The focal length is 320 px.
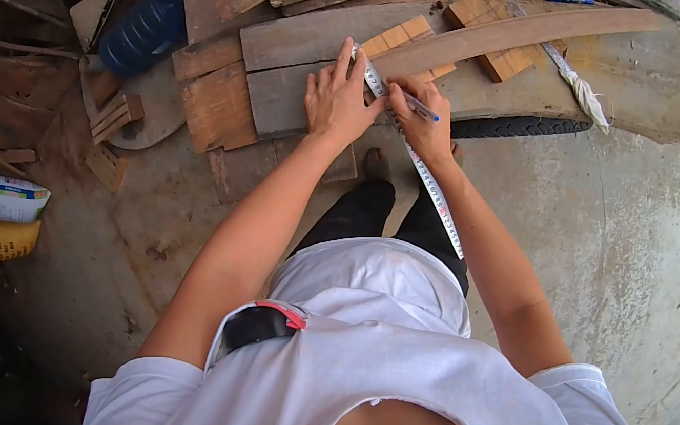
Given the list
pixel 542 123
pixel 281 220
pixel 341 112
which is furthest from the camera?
pixel 542 123

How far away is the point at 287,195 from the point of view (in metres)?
0.324

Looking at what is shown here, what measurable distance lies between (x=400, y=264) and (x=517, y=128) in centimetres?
44.5

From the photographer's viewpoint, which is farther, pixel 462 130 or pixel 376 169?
pixel 376 169

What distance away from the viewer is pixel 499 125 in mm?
595

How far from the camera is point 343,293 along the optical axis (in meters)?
0.326

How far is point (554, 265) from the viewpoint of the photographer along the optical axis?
3.829 feet

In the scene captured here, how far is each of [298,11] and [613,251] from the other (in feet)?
5.200

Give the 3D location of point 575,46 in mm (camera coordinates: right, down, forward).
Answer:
(444, -329, 410)

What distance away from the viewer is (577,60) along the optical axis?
0.418 m

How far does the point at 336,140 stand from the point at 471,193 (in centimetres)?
17.5

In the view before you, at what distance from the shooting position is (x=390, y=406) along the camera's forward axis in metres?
0.183

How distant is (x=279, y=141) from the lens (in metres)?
0.585

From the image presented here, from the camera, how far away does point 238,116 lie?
21.97 inches

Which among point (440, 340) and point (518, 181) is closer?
point (440, 340)

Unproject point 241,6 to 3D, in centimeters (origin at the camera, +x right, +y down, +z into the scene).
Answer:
(-16.5, -36.1, 44.1)

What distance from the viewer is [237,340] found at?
191 millimetres

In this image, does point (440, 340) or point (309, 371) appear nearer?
point (309, 371)

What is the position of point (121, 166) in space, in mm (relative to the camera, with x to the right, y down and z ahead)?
(-1131, -268, 1342)

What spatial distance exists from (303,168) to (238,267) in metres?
0.140

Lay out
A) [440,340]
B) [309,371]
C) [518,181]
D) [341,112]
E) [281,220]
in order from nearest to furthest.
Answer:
[309,371], [440,340], [281,220], [341,112], [518,181]

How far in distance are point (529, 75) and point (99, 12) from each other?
152.8 centimetres

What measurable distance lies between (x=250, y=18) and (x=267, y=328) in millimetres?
572
